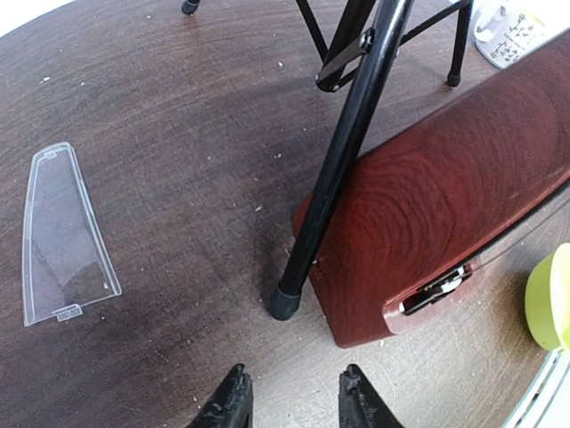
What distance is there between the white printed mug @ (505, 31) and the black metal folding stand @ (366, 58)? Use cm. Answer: 46.5 cm
